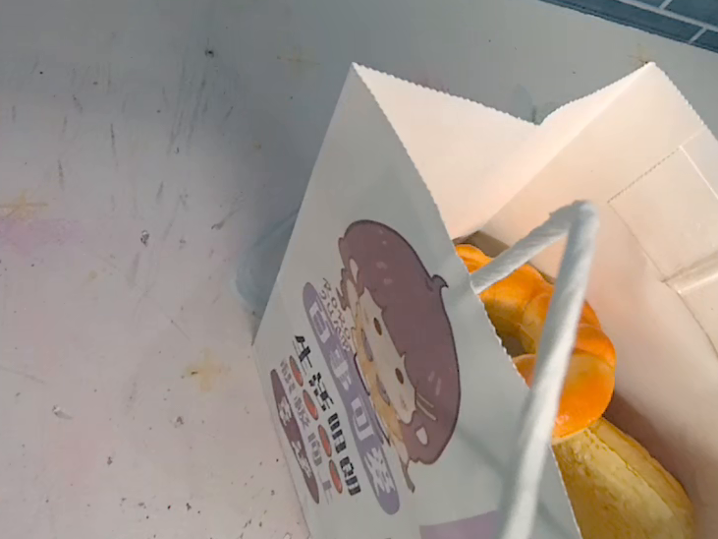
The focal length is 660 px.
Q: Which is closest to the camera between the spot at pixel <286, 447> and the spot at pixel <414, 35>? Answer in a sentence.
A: Looking at the spot at pixel <286, 447> and the spot at pixel <414, 35>, the camera sits closer to the spot at pixel <286, 447>.
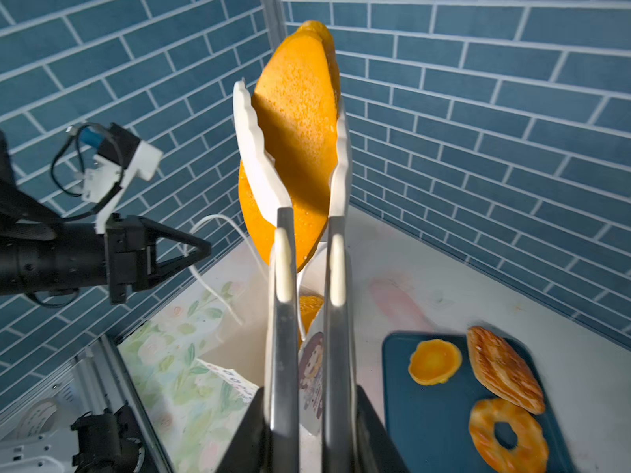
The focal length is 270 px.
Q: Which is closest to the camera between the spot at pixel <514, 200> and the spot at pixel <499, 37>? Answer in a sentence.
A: Looking at the spot at pixel <514, 200> and the spot at pixel <499, 37>, the camera sits closer to the spot at pixel <499, 37>.
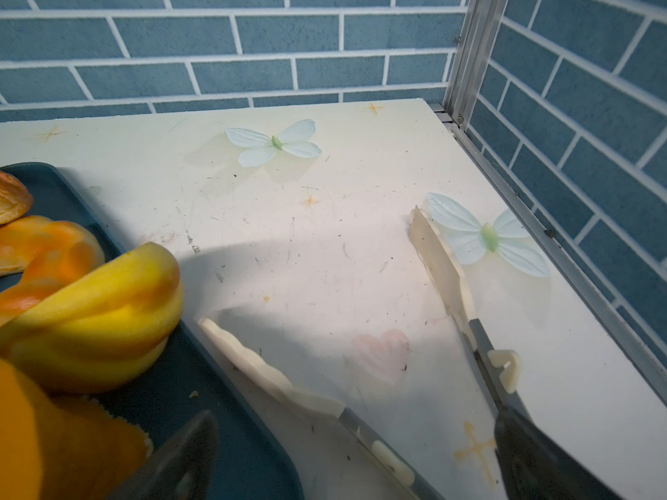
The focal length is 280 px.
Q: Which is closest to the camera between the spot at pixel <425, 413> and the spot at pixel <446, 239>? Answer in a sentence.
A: Looking at the spot at pixel <425, 413> and the spot at pixel <446, 239>, the camera sits closer to the spot at pixel <425, 413>.
